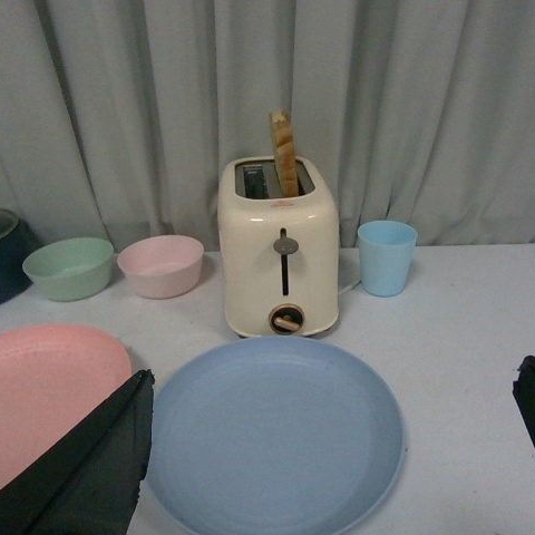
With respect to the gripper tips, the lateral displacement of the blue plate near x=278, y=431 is 11 mm to the left.
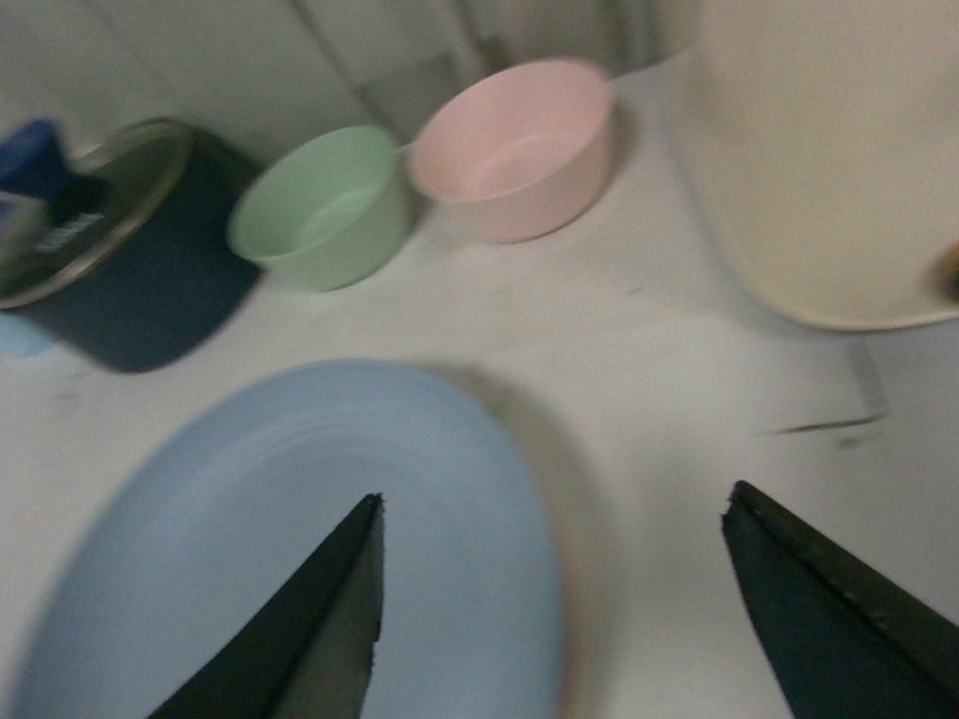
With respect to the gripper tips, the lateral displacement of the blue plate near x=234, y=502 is 129 mm to the left.
